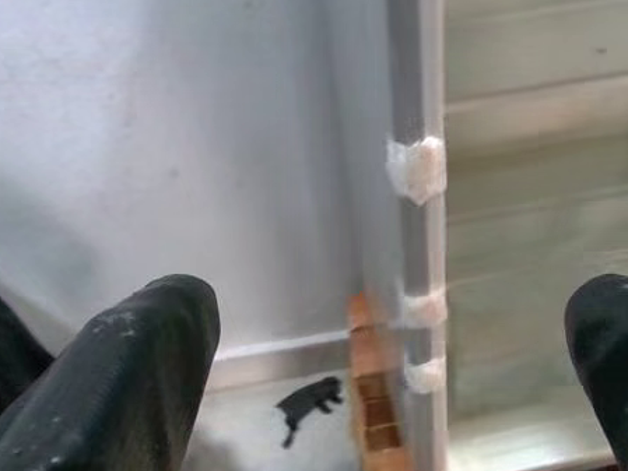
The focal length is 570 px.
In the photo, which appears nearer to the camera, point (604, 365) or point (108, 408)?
point (108, 408)

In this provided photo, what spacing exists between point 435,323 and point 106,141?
0.571 meters

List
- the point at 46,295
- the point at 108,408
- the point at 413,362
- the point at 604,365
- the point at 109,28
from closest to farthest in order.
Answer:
the point at 108,408
the point at 604,365
the point at 413,362
the point at 109,28
the point at 46,295

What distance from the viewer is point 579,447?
612mm

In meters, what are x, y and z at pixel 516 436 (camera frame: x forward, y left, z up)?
(0.636, -0.237, -0.236)

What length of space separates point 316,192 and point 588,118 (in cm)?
39.9

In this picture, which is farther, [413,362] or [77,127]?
[77,127]

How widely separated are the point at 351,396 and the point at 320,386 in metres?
0.087

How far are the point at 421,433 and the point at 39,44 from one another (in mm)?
655

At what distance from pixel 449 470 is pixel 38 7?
2.403 ft

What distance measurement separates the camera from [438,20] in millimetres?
329

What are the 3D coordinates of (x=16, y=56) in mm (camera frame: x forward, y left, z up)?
(762, 370, 222)

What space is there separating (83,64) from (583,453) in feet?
2.546

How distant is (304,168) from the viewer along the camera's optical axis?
0.865 meters

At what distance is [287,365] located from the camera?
1.052 m

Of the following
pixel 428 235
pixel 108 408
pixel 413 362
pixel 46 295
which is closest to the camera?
pixel 108 408

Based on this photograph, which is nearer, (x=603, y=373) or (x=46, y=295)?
(x=603, y=373)

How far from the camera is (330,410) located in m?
0.995

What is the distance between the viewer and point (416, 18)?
0.324 m

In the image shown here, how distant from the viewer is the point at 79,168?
846 mm

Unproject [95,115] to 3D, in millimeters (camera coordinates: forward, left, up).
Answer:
(808, 293, 160)

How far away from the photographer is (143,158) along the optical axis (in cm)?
84.5

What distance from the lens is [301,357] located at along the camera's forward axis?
104.1 cm
